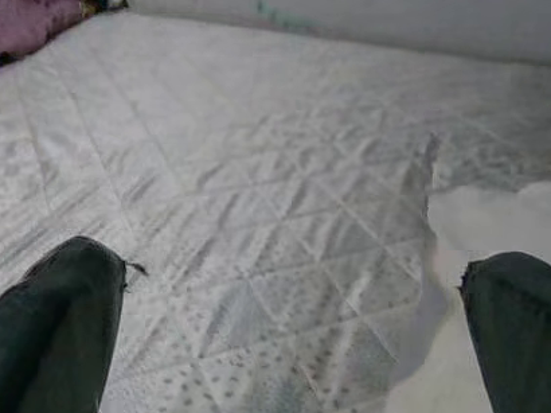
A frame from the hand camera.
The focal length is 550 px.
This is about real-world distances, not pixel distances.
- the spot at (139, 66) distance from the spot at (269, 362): 880 mm
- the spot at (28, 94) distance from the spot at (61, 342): 1151 mm
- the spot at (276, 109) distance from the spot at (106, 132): 319 mm
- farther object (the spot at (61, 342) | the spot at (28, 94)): the spot at (28, 94)
